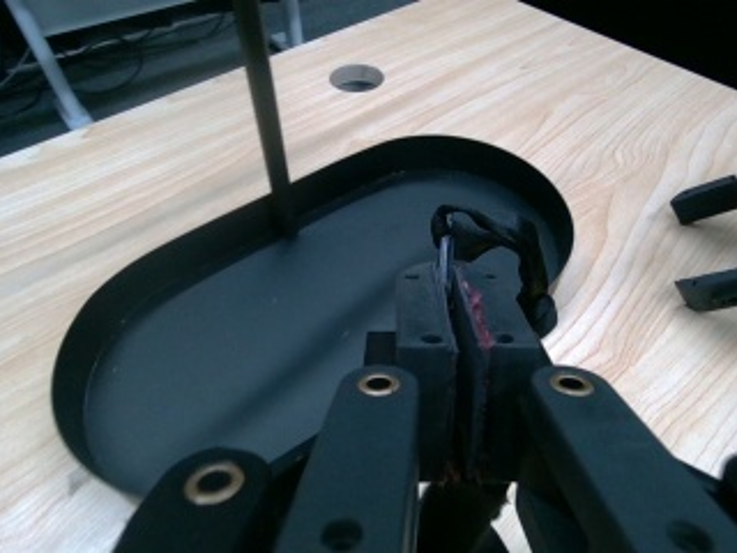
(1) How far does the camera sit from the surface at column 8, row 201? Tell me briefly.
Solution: 357 mm, roughly.
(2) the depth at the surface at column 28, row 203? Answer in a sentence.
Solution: That's 355 mm.
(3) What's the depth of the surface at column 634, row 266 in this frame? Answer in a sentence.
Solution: Its depth is about 308 mm.
